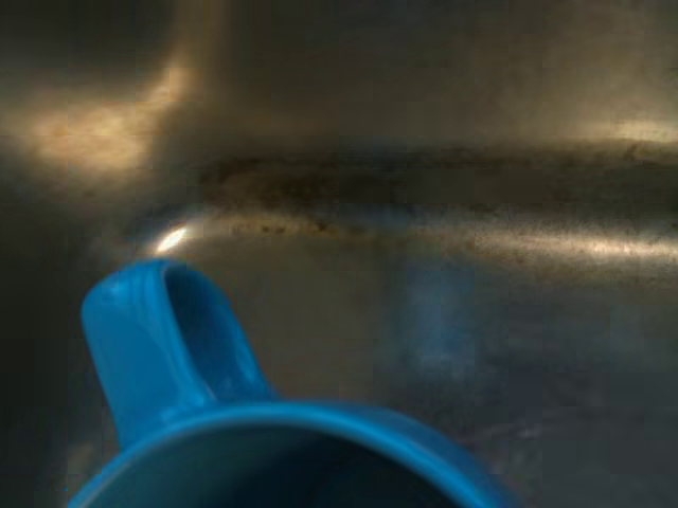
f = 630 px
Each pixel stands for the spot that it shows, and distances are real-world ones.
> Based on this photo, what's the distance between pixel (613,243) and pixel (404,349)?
Roughly 88 millimeters.
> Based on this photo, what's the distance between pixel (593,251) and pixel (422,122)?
Roughly 81 millimeters.
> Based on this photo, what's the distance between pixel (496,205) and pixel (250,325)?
Roughly 111 millimeters.
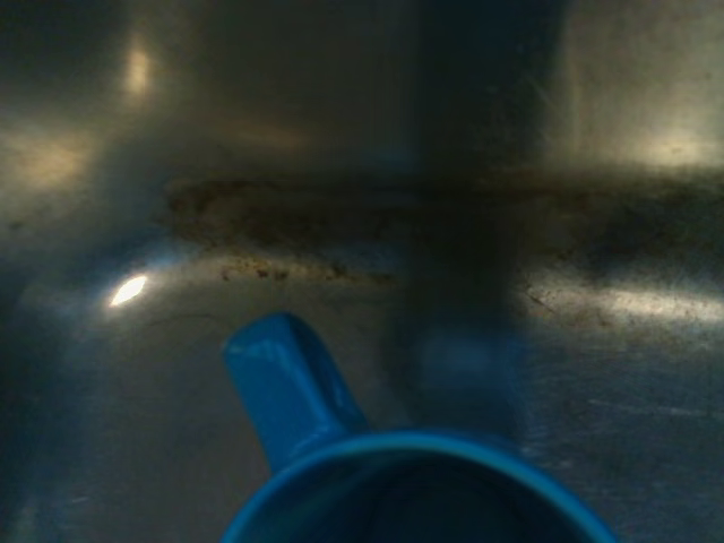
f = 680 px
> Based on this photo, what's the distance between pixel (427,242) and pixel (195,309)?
Roughly 78 millimeters.
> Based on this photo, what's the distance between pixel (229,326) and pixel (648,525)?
Roughly 136 millimeters.
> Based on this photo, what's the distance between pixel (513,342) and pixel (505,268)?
Roughly 22 millimeters.
